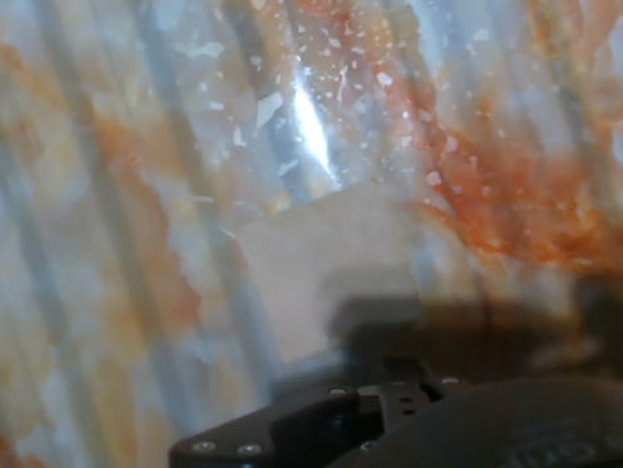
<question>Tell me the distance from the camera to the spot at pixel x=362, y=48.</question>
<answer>28.3 centimeters</answer>
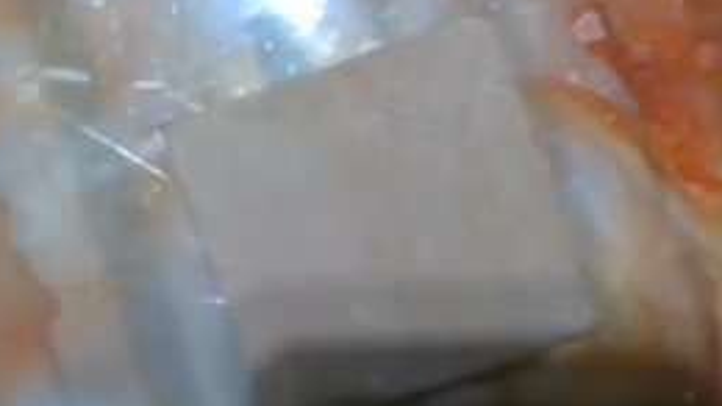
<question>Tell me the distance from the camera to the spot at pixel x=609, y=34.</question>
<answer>27.4 centimeters</answer>
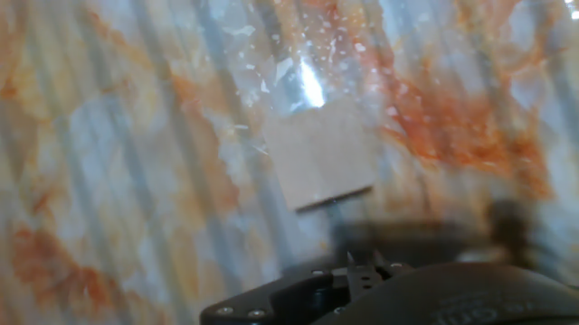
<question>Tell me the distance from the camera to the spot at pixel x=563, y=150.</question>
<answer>29.3 centimeters</answer>
